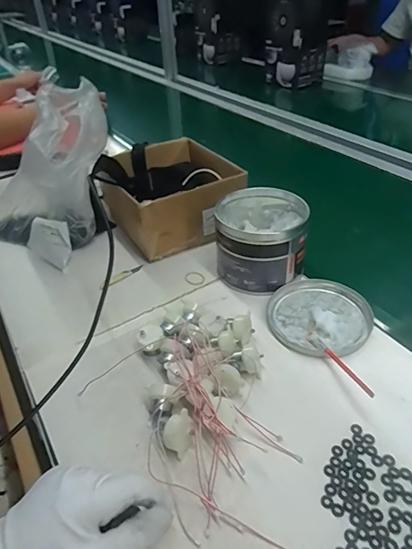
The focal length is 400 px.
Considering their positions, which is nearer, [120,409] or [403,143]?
[120,409]

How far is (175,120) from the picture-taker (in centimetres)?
174.5

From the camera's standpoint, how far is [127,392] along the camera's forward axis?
1.456 ft

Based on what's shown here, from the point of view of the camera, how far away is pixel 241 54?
1843 millimetres

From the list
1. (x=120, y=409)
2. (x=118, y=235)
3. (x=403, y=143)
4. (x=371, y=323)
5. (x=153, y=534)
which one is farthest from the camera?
(x=403, y=143)

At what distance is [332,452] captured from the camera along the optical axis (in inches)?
14.83

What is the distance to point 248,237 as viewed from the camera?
52.2 cm

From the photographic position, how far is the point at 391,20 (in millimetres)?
1617

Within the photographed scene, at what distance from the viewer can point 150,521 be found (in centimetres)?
28.9

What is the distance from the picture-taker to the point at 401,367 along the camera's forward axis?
438 mm

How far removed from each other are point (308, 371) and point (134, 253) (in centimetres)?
41.0

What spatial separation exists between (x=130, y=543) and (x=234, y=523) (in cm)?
9.1

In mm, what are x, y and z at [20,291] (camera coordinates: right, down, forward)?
(-280, 25, 614)

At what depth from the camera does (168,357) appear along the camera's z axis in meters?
0.453

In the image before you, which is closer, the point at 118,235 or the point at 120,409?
the point at 120,409

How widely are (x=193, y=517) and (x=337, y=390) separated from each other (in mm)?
196

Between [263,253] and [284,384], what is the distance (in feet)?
0.565

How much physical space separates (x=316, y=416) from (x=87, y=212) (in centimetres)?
46.0

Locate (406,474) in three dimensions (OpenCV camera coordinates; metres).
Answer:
(0.181, 0.179, 0.355)

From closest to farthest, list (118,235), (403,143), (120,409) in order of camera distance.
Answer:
(120,409) < (118,235) < (403,143)

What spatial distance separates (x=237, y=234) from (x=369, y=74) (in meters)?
1.324

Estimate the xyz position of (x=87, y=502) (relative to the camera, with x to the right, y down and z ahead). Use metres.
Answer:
(-0.084, 0.161, 0.289)

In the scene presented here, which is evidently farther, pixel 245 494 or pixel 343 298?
pixel 343 298
